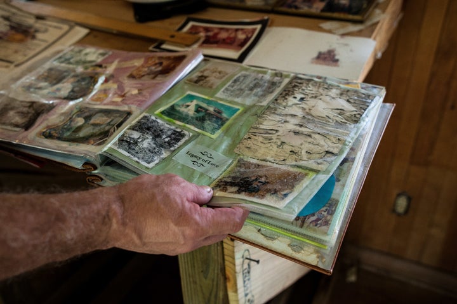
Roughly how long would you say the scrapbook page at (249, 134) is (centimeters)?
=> approximately 28.6 cm
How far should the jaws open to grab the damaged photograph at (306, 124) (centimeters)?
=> approximately 10.5 cm
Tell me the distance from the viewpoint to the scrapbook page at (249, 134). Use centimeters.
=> approximately 71.2 cm
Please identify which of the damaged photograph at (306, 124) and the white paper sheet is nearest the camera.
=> the damaged photograph
